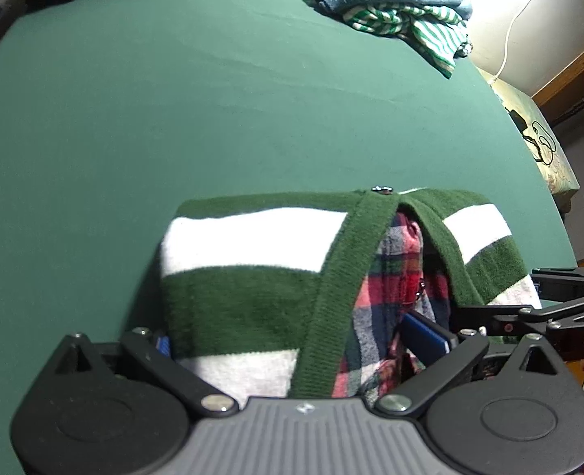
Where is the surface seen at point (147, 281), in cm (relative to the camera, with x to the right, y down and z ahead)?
(-7.7, 2.3, 14.7)

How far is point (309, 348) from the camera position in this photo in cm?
10.5

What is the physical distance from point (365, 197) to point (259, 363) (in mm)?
92

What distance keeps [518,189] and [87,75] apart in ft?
1.587

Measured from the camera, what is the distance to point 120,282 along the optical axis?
142mm

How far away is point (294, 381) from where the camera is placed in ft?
0.328

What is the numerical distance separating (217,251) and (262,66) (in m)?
0.196

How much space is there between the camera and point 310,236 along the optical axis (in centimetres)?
12.6

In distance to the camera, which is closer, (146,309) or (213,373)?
(213,373)

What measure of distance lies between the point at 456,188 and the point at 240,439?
282 mm

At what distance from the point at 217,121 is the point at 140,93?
0.220 ft

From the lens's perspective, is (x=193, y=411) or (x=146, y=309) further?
(x=146, y=309)

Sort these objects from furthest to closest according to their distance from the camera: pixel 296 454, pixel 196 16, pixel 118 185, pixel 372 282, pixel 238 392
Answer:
pixel 196 16
pixel 118 185
pixel 372 282
pixel 238 392
pixel 296 454

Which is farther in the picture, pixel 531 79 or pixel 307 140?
pixel 531 79

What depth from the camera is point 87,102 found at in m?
0.169

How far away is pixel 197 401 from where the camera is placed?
2.44 inches

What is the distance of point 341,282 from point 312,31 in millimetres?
303

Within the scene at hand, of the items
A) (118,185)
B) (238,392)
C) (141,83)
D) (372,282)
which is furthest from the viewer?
(141,83)

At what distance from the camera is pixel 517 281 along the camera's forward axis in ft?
0.561

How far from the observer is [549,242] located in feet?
0.991

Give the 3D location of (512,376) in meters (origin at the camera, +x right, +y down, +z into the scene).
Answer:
(0.057, 0.037, 0.058)

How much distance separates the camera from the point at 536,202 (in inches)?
12.85

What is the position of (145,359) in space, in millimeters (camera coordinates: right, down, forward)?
(-43, 35, 76)
